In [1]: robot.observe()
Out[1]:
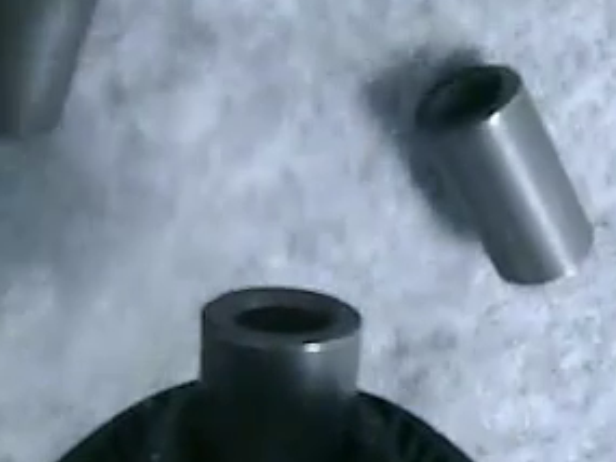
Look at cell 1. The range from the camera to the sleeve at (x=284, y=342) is 4.4 inches.
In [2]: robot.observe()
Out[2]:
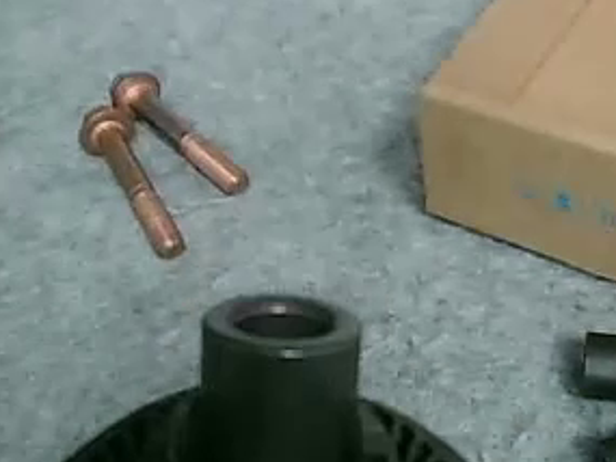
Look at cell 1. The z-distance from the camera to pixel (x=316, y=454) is 4.5 inches.
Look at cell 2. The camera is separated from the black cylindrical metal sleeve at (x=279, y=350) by 4.4 inches.
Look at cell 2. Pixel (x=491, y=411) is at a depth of 10.4 inches.
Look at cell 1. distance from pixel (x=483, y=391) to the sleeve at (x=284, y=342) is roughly 3.6 inches
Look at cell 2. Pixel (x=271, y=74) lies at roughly 15.2 inches from the camera.
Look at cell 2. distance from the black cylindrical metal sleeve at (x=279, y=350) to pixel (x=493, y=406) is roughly 6.6 inches
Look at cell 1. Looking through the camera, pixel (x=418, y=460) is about 4.4 inches away.
